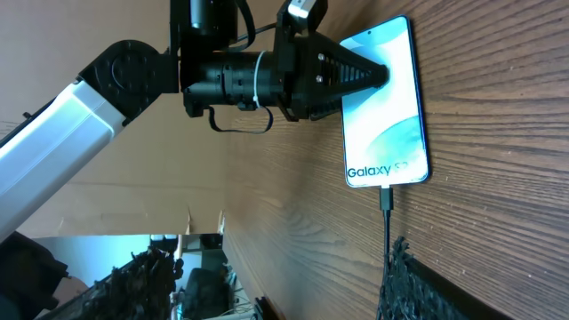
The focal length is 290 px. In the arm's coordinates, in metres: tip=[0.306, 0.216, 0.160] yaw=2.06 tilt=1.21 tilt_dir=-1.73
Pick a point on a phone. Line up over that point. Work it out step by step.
Phone: at (386, 158)
Spot straight below the gripper: (549, 241)
Error right in the image: about -0.109 m
Error up in the image: about 0.066 m
Image right, in the arm's axes = (cos(yaw), sin(yaw)) = (cos(2.06), sin(2.06)) = (-0.470, 0.883)
Image up, in the arm's axes = (-sin(yaw), cos(yaw)) = (-0.883, -0.470)
Move = error right * image right + error up * image up = -0.109 * (-0.470, 0.883) + 0.066 * (-0.883, -0.470) = (-0.007, -0.127) m
Goal = tip + move = (0.306, 0.216) + (-0.007, -0.127) = (0.299, 0.089) m
Distance to move = sqrt((-0.007)^2 + (-0.127)^2) = 0.127 m
Lined up to begin with (within 0.02 m)? 0.127 >= 0.02, so no
